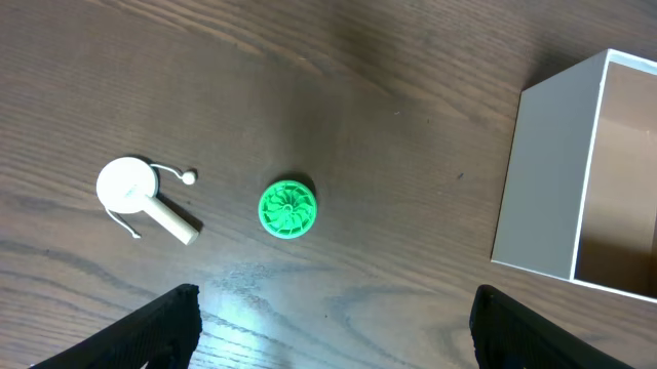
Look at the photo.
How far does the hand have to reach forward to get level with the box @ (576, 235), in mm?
approx. 134 mm
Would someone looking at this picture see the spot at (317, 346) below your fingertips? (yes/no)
yes
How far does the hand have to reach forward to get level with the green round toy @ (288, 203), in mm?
approx. 189 mm
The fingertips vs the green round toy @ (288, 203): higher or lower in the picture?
lower
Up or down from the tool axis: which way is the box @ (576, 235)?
down
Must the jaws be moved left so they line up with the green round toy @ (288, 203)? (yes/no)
yes
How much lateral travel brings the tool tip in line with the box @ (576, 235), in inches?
7.2 in right
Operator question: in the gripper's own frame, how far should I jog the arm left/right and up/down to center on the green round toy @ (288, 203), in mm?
37 mm left, then 73 mm down
